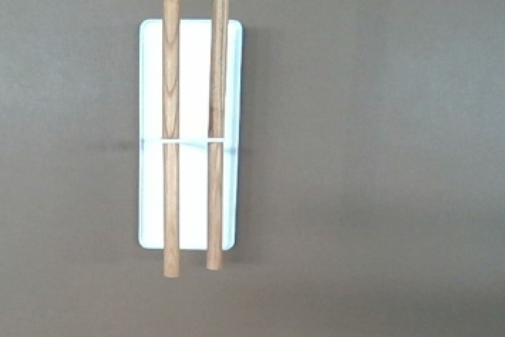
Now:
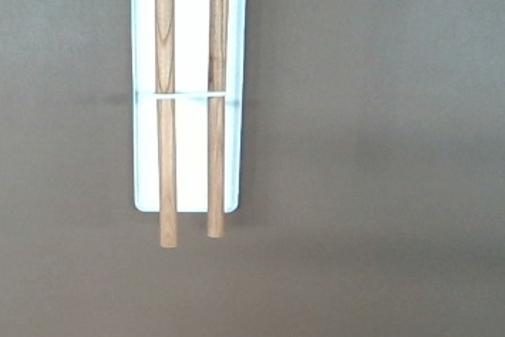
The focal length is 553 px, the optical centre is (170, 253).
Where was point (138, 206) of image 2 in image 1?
[142, 243]
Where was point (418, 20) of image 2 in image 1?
[395, 80]
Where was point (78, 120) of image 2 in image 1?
[89, 164]
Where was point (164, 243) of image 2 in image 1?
[167, 273]
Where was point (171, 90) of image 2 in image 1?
[176, 135]
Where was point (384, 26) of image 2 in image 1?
[365, 84]
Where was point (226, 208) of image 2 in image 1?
[224, 245]
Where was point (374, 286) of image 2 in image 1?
[362, 321]
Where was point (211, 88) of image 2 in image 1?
[211, 135]
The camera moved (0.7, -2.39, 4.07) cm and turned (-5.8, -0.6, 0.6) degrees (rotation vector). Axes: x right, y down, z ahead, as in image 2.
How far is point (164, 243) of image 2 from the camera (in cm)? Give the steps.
Same point in image 1: (167, 273)
Lens distortion: small
With the camera's turn undone = (167, 273) rotated by (5.8, 0.6, -0.6) degrees = (173, 217)
Disparity in y = 217 - 243 = -26 px
Pixels from centre = 217 - 253 = -36 px
Depth = (focal length · move down - pixels from centre · move ahead) / disparity = (553 · (-2.39) - (-36) · 4.07) / (-26) = (-1321.67 - (-146.52)) / (-26) = -1175.15 / (-26) = 45.2 cm
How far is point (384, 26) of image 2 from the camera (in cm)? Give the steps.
Same point in image 1: (365, 84)
Lens distortion: small
With the camera's turn undone = (365, 84) rotated by (5.8, 0.6, -0.6) degrees = (377, 18)
Disparity in y = 18 - 26 = -8 px, too small to triangulate
Estimated depth ≈ 51.4 cm
